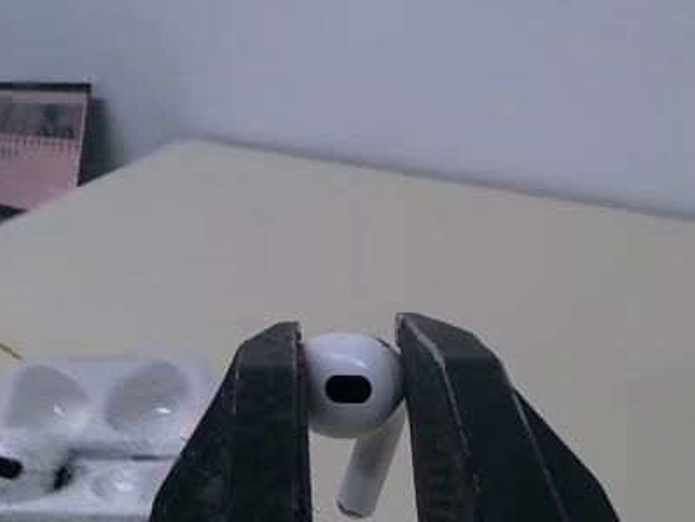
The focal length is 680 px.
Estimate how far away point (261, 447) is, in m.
0.068
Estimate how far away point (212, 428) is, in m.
0.071
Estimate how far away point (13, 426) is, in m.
0.138
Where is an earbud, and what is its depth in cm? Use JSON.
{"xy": [21, 467], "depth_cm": 13.6}
